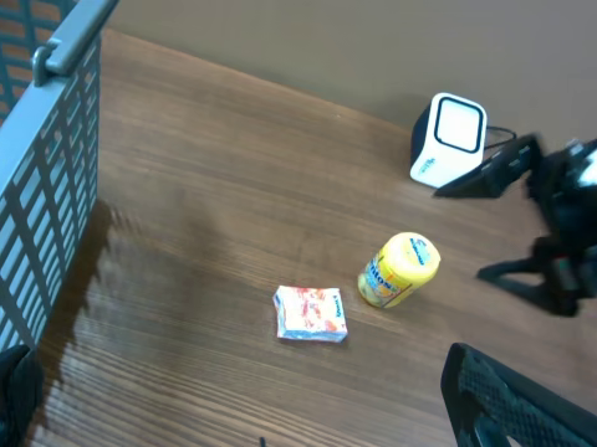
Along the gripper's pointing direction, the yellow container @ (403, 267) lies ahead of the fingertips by 0.282 m.
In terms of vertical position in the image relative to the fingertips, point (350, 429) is further down.
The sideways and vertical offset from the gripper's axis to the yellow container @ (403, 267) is 0.166 m right and 0.150 m down.
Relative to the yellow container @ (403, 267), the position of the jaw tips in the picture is lower.
